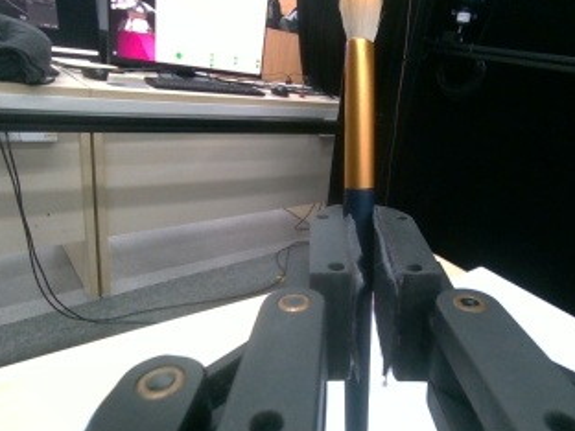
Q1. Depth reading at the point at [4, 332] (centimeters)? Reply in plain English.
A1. I'd estimate 136 cm.

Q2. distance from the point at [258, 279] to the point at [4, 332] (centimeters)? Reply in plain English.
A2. It comes to 92 cm.

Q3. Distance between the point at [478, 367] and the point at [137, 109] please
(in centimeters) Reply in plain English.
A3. They're about 110 cm apart.

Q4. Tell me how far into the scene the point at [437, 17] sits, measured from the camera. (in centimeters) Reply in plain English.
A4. Depth: 134 cm.

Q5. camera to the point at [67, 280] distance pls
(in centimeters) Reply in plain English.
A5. I'd say 162 cm.

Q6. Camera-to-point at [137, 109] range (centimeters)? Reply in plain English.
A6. 104 cm.

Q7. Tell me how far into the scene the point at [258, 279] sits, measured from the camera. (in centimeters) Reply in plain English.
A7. Maybe 185 cm.

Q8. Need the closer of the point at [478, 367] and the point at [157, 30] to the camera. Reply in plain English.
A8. The point at [478, 367], by the look of it.

